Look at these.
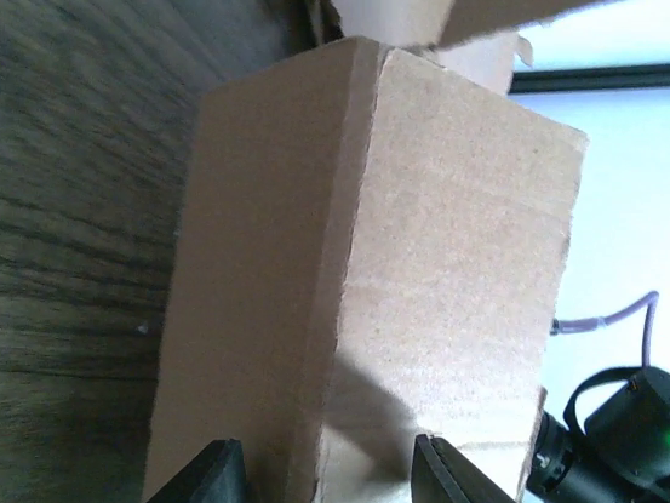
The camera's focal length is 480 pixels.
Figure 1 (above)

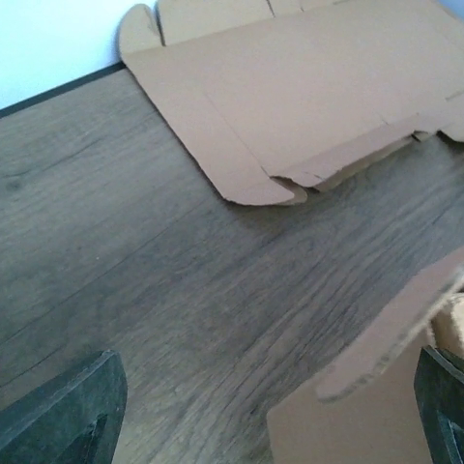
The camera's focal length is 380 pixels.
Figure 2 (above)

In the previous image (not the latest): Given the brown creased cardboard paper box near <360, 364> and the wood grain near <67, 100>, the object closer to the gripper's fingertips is the brown creased cardboard paper box.
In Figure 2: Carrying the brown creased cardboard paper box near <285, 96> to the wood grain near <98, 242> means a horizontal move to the left in the frame.
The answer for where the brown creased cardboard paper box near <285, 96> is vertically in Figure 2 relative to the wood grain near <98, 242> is up.
